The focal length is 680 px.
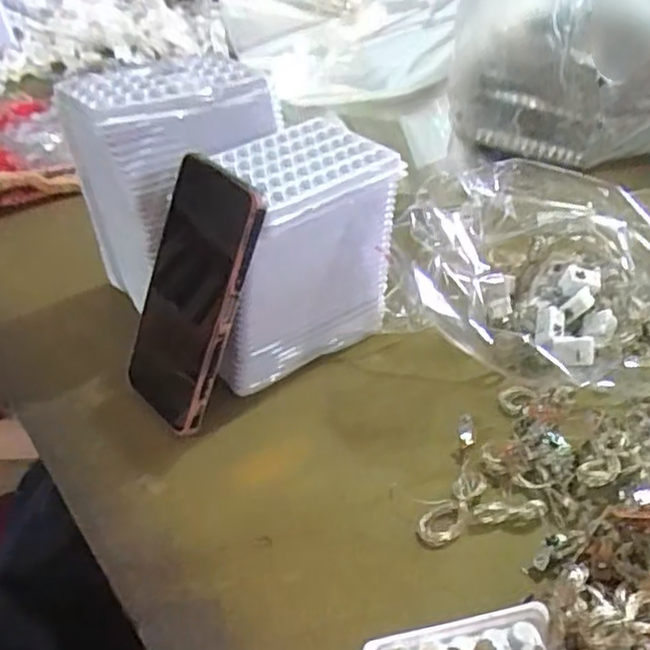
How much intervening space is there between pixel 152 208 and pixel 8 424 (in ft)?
2.856

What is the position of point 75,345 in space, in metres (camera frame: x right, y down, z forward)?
(-0.184, 0.018, 0.531)

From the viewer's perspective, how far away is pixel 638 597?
0.967ft

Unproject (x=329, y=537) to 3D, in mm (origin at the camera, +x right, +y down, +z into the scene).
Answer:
(3, 125, 390)

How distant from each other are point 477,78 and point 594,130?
0.134 m

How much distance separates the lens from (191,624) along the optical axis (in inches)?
13.84

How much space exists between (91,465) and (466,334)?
0.865 ft

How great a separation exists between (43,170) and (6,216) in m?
0.060

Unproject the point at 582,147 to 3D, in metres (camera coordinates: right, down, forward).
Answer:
(0.274, -0.187, 0.711)

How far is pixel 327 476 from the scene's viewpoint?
42.6 centimetres

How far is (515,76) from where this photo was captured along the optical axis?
71.6 centimetres

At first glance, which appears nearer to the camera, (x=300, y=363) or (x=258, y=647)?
(x=258, y=647)

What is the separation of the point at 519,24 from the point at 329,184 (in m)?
0.443

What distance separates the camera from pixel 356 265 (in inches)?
19.03

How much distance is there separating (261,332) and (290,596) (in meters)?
0.176

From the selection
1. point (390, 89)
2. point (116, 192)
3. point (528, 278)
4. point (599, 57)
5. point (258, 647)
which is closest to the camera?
point (258, 647)

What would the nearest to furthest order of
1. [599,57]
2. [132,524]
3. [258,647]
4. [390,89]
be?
[258,647] < [132,524] < [599,57] < [390,89]

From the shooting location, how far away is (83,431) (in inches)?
18.46

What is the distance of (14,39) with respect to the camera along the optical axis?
3.252ft

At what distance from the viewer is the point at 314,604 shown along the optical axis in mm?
355

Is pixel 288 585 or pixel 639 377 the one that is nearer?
pixel 288 585

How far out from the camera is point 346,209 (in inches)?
17.71
